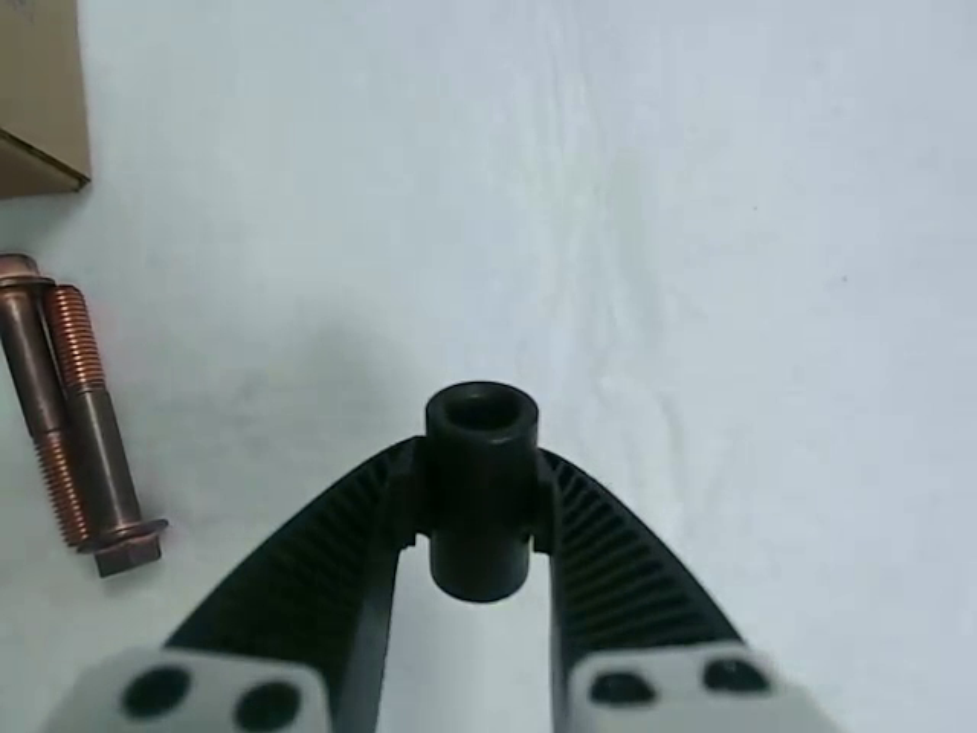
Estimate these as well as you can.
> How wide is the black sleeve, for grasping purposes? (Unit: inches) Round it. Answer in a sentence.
A grasp on the black sleeve requires a jaw opening of about 1 in.
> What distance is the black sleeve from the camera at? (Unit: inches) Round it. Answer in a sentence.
The range from the camera to the black sleeve is 5 in.
